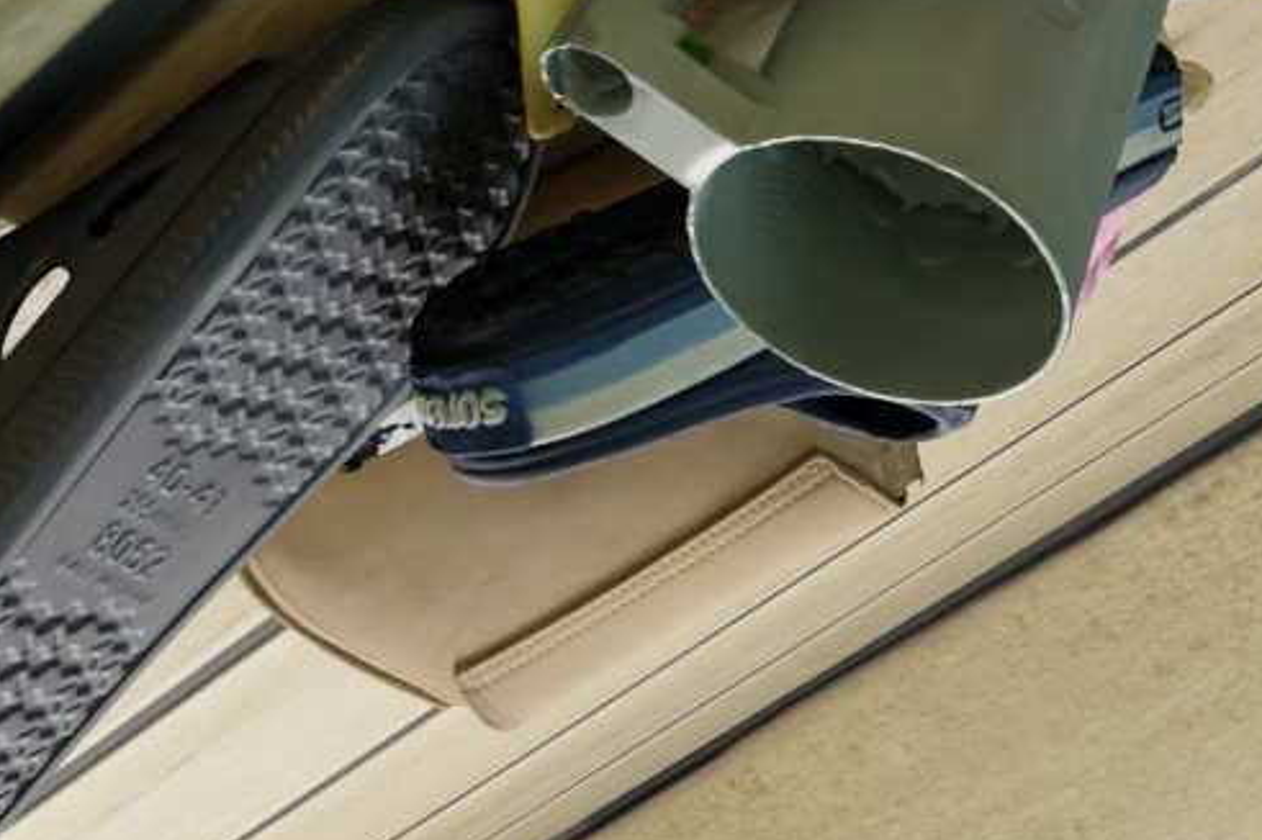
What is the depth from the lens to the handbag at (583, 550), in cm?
72.9
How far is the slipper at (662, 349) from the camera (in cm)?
61.0
